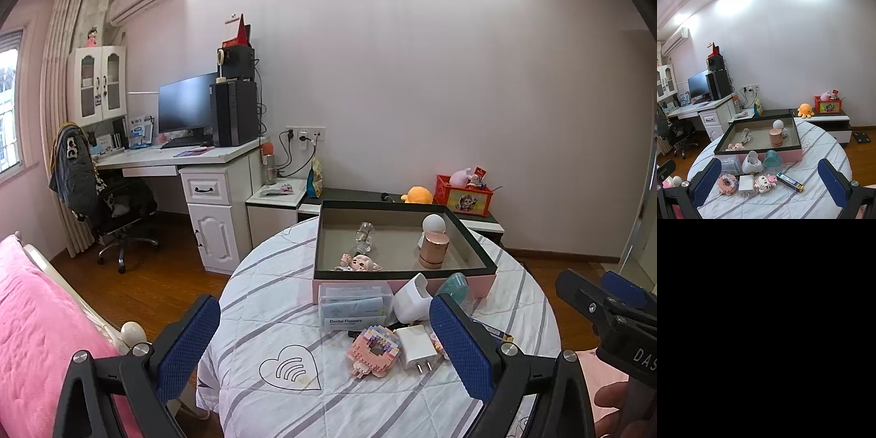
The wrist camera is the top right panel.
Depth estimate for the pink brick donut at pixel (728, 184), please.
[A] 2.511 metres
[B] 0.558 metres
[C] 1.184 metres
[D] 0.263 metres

D

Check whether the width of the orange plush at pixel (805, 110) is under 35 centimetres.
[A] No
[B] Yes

B

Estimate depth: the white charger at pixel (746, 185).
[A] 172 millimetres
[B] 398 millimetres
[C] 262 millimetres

C

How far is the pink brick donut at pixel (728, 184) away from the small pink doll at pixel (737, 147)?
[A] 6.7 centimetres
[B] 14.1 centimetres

B

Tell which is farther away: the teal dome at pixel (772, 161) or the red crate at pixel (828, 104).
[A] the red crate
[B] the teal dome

A

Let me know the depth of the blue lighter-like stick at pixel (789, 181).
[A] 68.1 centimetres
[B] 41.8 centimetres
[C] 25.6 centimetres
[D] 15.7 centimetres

C

